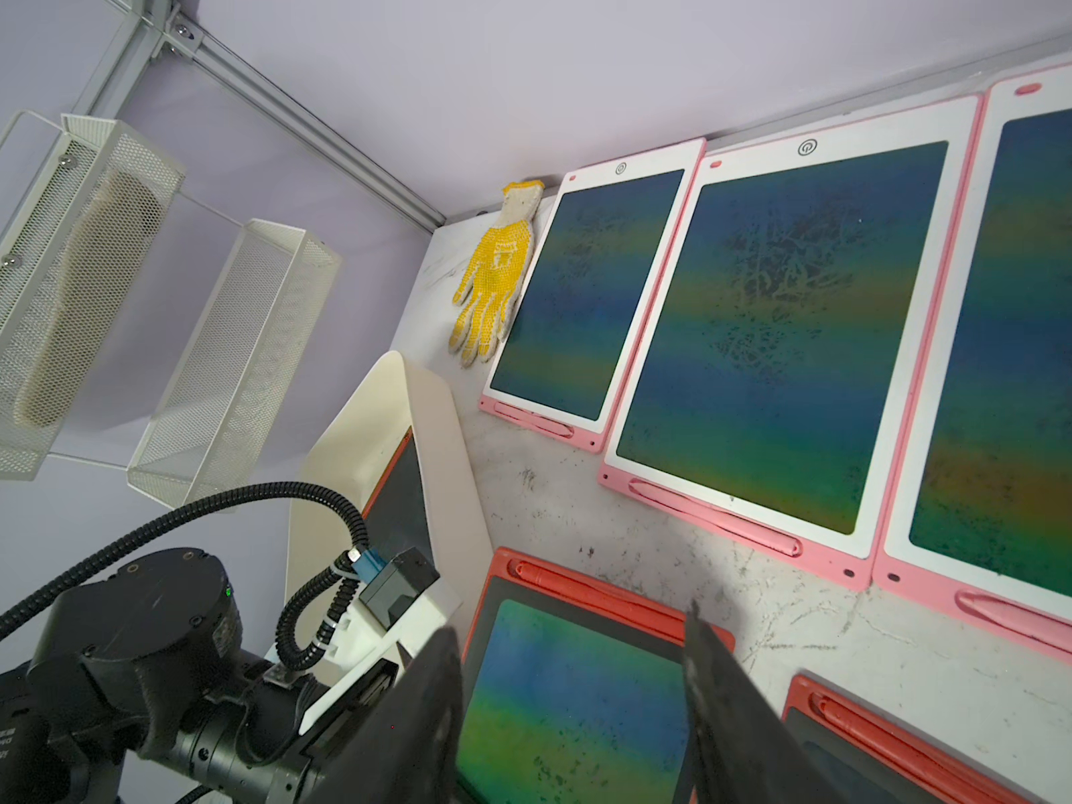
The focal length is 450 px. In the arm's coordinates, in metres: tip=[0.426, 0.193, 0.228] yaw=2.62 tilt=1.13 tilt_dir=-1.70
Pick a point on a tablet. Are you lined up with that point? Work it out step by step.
Tablet: pixel (553, 386)
Going straight down, the gripper lands at: (820, 667)
Gap right in the picture ≈ -0.179 m
Gap up in the picture ≈ 0.220 m
Picture right, in the arm's axes = (cos(yaw), sin(yaw)) = (cos(2.62), sin(2.62)) = (-0.867, 0.498)
Picture up, in the arm's axes = (-sin(yaw), cos(yaw)) = (-0.498, -0.867)
Move = gap right × picture right + gap up × picture up = -0.179 × (-0.867, 0.498) + 0.220 × (-0.498, -0.867) = (0.046, -0.280) m
Target = tip + move = (0.426, 0.193) + (0.046, -0.280) = (0.472, -0.087) m
Length of the move = √(0.046² + (-0.280)²) = 0.284 m
Lined up (within 0.02 m)? 0.284 ≥ 0.02, so no
